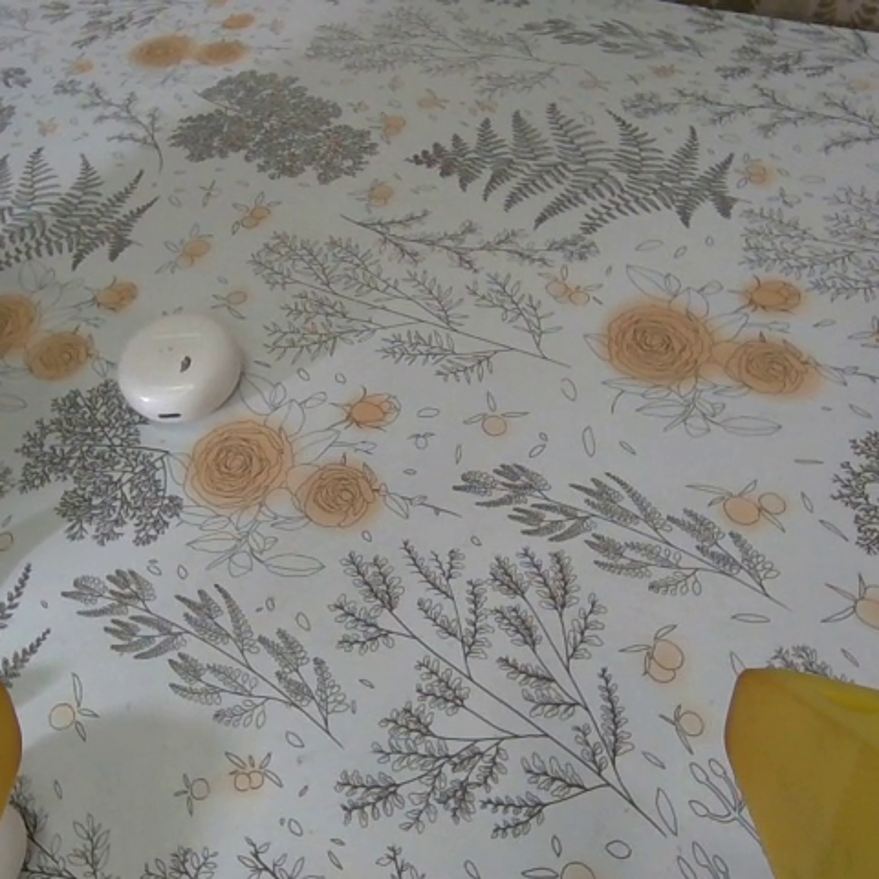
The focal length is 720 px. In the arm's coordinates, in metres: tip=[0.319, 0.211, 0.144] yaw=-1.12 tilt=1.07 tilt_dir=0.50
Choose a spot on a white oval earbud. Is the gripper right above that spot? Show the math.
White oval earbud: at (182, 361)
Going straight down, the gripper lands at: (416, 841)
Offset right in the picture ≈ -0.080 m
Offset up in the picture ≈ 0.163 m
Picture right, in the arm's axes = (cos(yaw), sin(yaw)) = (cos(-1.12), sin(-1.12)) = (0.436, -0.900)
Picture up, in the arm's axes = (-sin(yaw), cos(yaw)) = (0.900, 0.436)
Move = offset right · picture right + offset up · picture up = -0.080 · (0.436, -0.900) + 0.163 · (0.900, 0.436) = (0.112, 0.143) m
New position = tip + move = (0.319, 0.211) + (0.112, 0.143) = (0.431, 0.354) m
Length of the move = √(0.112² + 0.143²) = 0.182 m
Lined up (within 0.02 m)? 0.182 ≥ 0.02, so no
